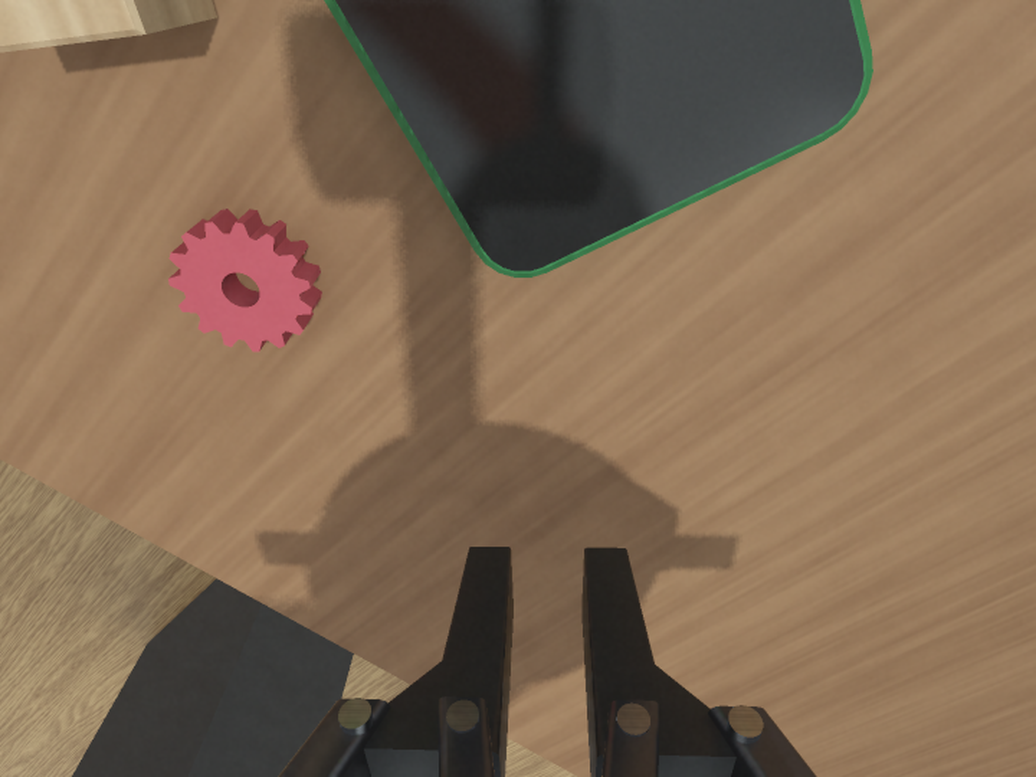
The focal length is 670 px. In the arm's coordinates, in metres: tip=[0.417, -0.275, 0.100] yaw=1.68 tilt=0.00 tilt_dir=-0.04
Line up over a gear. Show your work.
Gear: pixel (253, 258)
Spot straight below the gripper: (547, 452)
Gap right in the picture: about -0.055 m
Gap up in the picture: about 0.052 m
Picture right, in the arm's axes = (cos(yaw), sin(yaw)) = (cos(1.68), sin(1.68)) = (-0.109, 0.994)
Picture up, in the arm's axes = (-sin(yaw), cos(yaw)) = (-0.994, -0.109)
Move = gap right * picture right + gap up * picture up = -0.055 * (-0.109, 0.994) + 0.052 * (-0.994, -0.109) = (-0.046, -0.060) m
Target = tip + move = (0.417, -0.275) + (-0.046, -0.060) = (0.371, -0.335) m
Length of the move = sqrt((-0.046)^2 + (-0.060)^2) = 0.076 m
Lined up already (within 0.02 m)? 0.076 >= 0.02, so no
